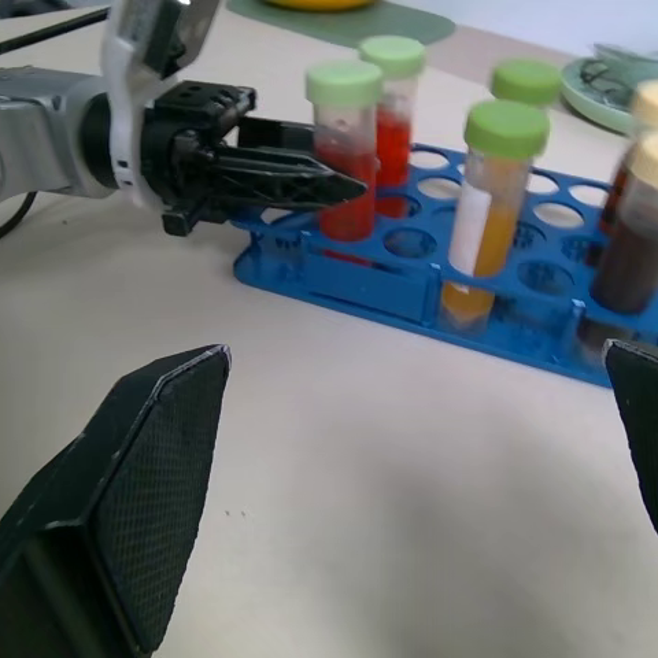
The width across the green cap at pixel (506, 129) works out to 3.3cm.
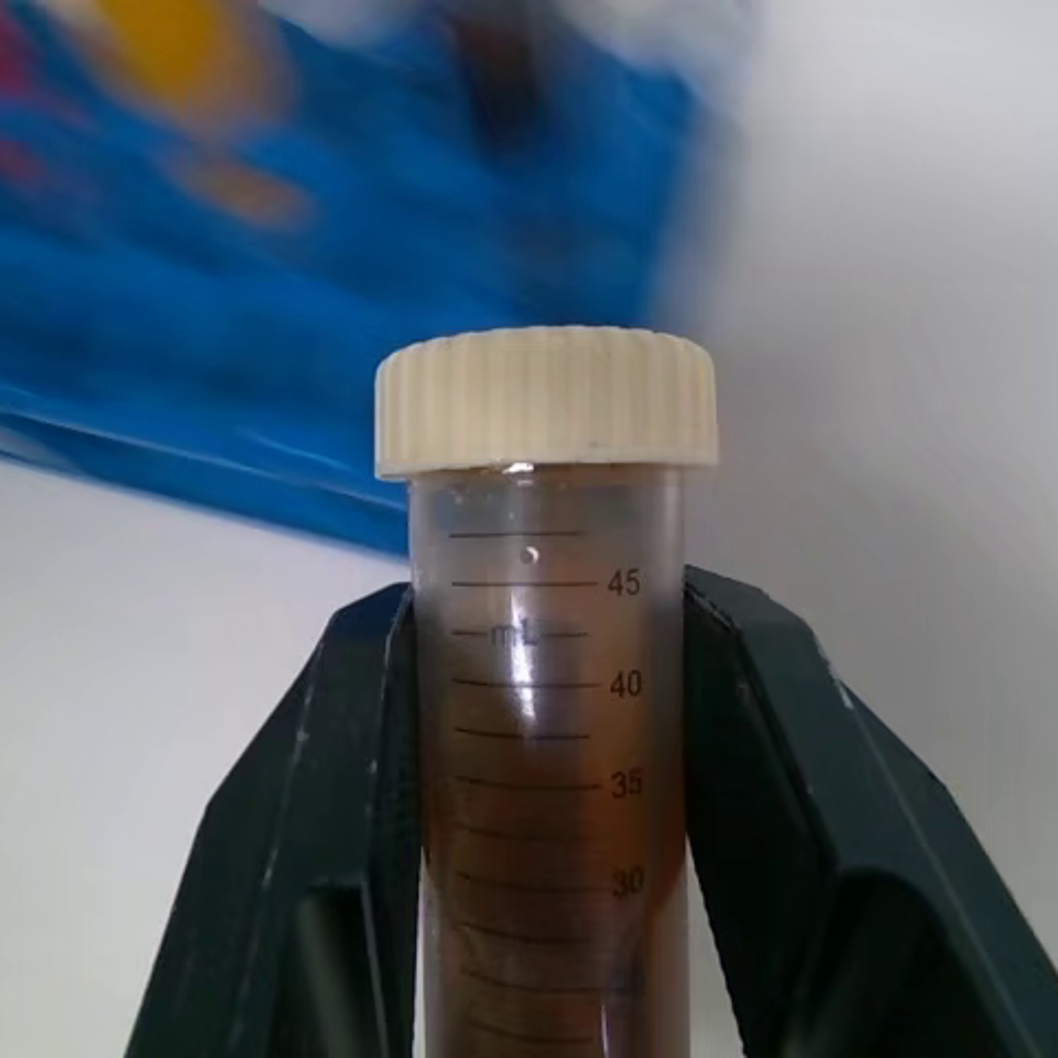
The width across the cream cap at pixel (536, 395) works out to 1.2cm.
